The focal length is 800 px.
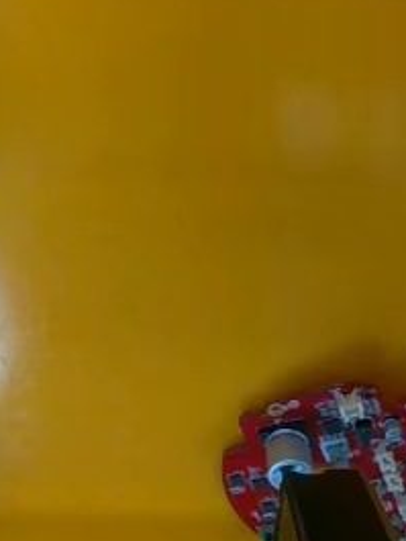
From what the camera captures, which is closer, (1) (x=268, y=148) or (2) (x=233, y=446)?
(1) (x=268, y=148)

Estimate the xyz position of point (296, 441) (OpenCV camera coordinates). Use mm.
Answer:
(32, 59, 306)

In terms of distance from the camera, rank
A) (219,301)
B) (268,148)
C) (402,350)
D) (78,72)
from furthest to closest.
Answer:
1. (402,350)
2. (219,301)
3. (268,148)
4. (78,72)

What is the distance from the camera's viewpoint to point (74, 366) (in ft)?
0.954

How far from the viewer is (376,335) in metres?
0.302

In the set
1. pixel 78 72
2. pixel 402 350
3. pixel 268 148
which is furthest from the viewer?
pixel 402 350

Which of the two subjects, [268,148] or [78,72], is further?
[268,148]

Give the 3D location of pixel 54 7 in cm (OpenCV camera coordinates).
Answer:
(-4.3, -7.5, 22.1)

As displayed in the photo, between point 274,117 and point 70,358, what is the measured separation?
111 mm

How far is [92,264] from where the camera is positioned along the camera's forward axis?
26.9cm

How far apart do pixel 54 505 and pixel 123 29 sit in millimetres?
190

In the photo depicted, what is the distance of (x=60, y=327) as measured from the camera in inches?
11.07

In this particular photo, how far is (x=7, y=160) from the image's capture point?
244 mm

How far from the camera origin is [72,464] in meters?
0.315

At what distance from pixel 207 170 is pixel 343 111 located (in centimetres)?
4.6

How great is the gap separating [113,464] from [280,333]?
0.082 m

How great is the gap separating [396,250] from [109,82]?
0.115m

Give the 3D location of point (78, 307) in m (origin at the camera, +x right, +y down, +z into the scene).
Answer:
(-0.043, 0.012, 0.278)

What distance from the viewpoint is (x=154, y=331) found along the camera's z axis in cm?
28.8

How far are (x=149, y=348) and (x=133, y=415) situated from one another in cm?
3.0

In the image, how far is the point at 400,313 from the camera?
29.9cm

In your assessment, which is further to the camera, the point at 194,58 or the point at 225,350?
the point at 225,350

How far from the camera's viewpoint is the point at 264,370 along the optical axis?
0.303m
